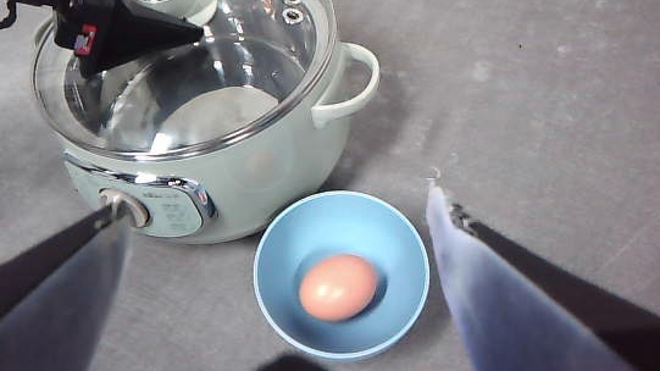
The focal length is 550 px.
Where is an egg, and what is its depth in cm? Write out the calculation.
Location: (337, 286)
Edge pixels: (302, 306), (375, 269)
Size in pixels = √((375 − 302)² + (306 − 269)²) = 82 px
Physical size ≈ 5.8 cm
Depth = focal length × physical size ÷ size in pixels = 550 × 5.8 ÷ 82 = 38.9 cm
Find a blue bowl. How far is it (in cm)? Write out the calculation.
Location: (286, 244)
Edge pixels: (254, 275), (428, 275)
Size in pixels = 428 − 254 = 174 px
Physical size ≈ 12.1 cm
Depth = focal length × physical size ÷ size in pixels = 550 × 12.1 ÷ 174 = 38.2 cm
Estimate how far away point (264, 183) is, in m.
0.399
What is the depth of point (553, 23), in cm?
57.8
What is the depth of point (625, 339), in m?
0.072
